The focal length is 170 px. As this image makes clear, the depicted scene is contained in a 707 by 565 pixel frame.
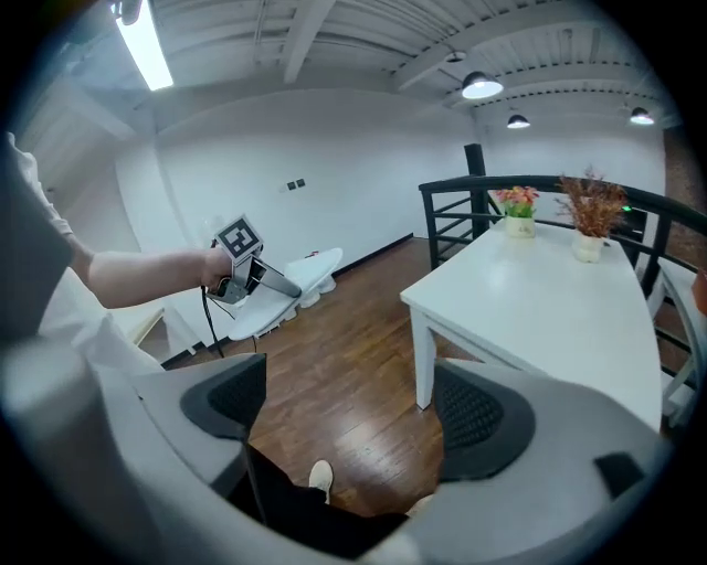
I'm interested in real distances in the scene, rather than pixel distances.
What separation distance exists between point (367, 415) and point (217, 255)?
1047 mm

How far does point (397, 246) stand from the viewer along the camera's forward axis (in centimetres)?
284.7

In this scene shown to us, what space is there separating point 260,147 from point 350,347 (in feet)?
8.024

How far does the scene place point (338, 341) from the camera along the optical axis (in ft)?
4.561

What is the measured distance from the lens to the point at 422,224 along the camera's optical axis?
118.25 inches

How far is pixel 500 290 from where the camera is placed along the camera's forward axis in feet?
1.037

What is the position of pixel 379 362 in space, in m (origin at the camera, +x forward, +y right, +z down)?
(1.100, 0.186, 0.581)

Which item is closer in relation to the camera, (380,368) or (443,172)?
(380,368)

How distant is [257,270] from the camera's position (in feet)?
0.903

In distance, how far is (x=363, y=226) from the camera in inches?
97.52

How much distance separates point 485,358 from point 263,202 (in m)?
2.313

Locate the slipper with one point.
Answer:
[320,476]

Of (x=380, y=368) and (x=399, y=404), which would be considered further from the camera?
(x=380, y=368)

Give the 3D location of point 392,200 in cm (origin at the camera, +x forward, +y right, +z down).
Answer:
(256.9, 65.5, -132.3)

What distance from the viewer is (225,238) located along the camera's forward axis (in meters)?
0.233

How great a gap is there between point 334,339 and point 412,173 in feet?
9.755

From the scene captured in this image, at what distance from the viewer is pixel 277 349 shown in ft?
4.900

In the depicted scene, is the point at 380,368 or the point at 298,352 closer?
the point at 380,368
